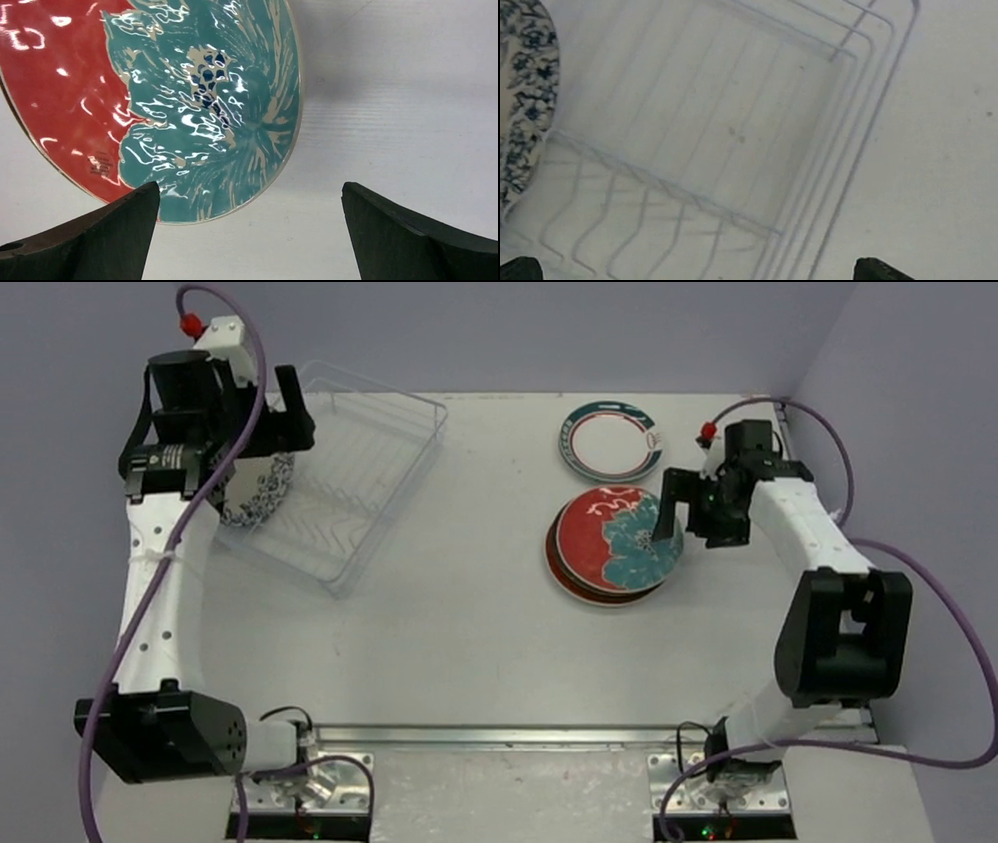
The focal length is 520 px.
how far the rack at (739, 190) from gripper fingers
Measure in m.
0.337
